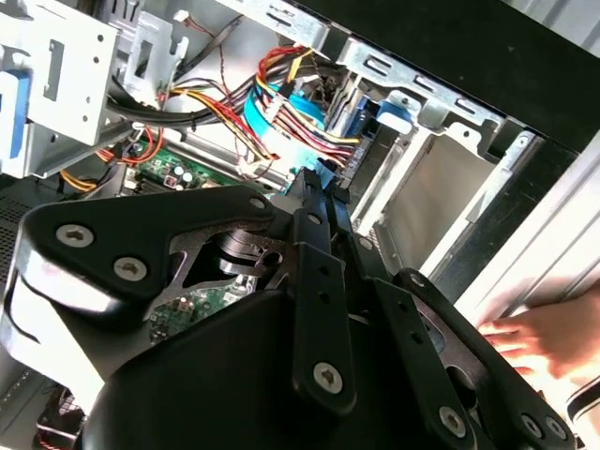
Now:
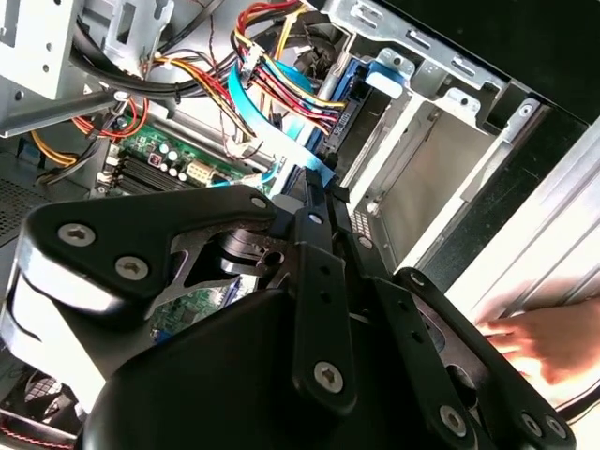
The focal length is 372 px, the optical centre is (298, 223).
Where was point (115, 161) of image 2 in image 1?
[133, 185]
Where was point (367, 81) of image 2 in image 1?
[378, 119]
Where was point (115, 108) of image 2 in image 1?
[132, 135]
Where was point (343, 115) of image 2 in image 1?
[357, 150]
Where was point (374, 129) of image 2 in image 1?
[385, 159]
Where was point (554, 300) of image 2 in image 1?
[554, 296]
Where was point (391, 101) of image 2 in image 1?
[400, 135]
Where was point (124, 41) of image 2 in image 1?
[141, 75]
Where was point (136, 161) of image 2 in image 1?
[152, 183]
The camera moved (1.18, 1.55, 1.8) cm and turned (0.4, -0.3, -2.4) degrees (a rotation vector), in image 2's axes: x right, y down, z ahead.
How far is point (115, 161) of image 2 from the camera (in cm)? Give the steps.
Match in image 1: (133, 185)
Lens distortion: small
With the camera's turn undone = (133, 185) rotated by (-0.4, 0.3, 2.4) degrees = (137, 181)
Disparity in x = 137 - 115 = 22 px
Pixels from centre = 137 - 298 = -161 px
Depth = (focal length · move right - pixels from centre · move ahead) / disparity = (372 · 1.18 - (-161) · 1.8) / 22 = (438.96 - (-289.8)) / 22 = 728.76 / 22 = 33.1 cm
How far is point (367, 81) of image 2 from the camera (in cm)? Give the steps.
Match in image 1: (378, 119)
Lens distortion: small
With the camera's turn undone = (378, 119) rotated by (-0.4, 0.3, 2.4) degrees = (384, 125)
Disparity in y = 125 - 81 = 44 px
Pixels from centre = 125 - 223 = -98 px
Depth = (focal length · move down - pixels from centre · move ahead) / disparity = (372 · 1.55 - (-98) · 1.8) / 44 = (576.6 - (-176.4)) / 44 = 753 / 44 = 17.1 cm
